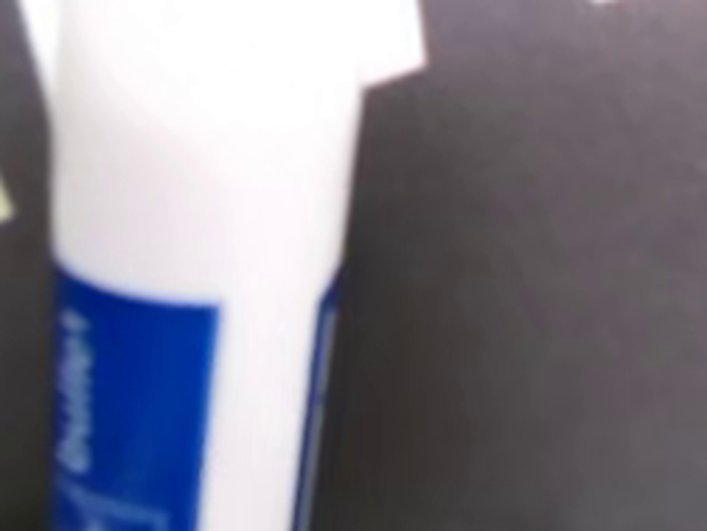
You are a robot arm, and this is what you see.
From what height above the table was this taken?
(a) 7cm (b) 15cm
a
